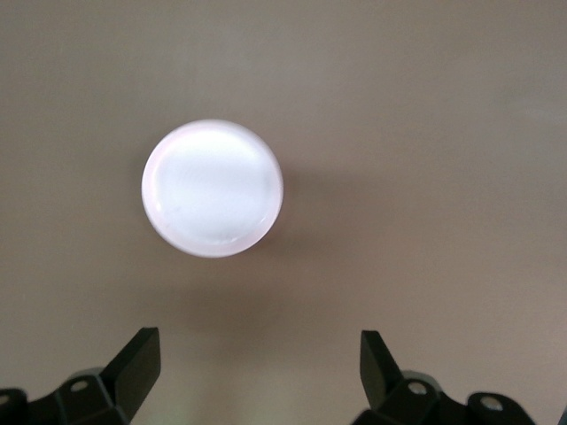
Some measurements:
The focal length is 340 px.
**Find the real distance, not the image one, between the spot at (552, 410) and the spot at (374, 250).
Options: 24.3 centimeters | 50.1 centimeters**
50.1 centimeters

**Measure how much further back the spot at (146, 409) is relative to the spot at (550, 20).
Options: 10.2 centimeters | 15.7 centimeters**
10.2 centimeters

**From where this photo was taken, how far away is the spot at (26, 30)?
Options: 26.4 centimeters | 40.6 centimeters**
40.6 centimeters

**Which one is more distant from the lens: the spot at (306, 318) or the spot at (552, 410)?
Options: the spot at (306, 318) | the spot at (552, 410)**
the spot at (552, 410)

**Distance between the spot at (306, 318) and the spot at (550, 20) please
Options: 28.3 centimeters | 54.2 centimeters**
54.2 centimeters

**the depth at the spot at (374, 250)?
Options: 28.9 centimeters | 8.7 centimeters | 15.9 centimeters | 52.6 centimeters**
52.6 centimeters

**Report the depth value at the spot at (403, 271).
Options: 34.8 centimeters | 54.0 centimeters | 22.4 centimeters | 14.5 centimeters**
54.0 centimeters

